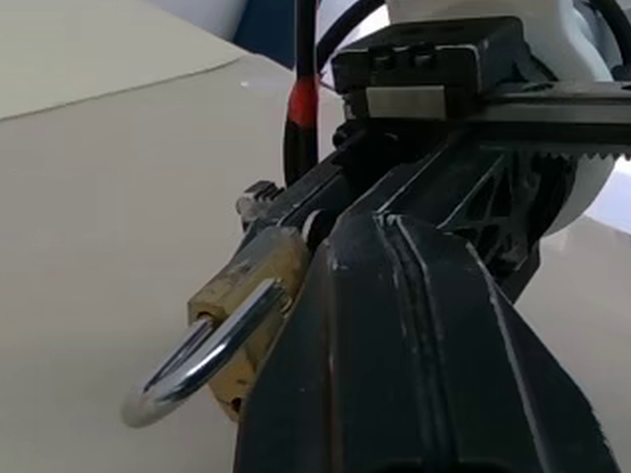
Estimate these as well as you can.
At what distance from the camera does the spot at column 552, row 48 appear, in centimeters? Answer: I'd estimate 17.5 cm.
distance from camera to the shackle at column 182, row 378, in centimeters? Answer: About 10.4 cm.
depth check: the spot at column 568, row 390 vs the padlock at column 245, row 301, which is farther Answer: The padlock at column 245, row 301, by depth.
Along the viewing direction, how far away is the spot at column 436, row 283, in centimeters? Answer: Close to 7.6 cm.
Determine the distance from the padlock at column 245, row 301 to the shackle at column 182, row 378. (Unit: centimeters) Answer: About 1.5 cm apart.
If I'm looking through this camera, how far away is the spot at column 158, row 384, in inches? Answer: Somewhere near 4.1 in.
